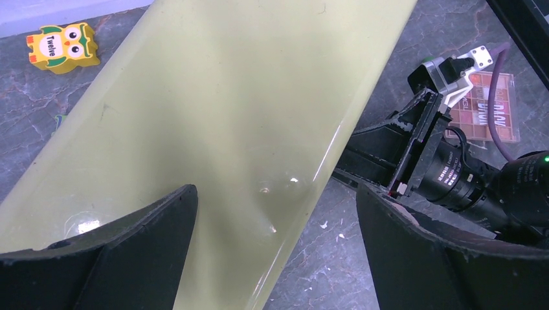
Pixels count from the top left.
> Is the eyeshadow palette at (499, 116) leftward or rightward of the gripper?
right
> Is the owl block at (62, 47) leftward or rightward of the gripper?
left
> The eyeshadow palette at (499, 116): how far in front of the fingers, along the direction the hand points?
0.207 metres
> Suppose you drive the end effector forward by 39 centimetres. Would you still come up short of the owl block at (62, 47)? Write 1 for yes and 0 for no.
0
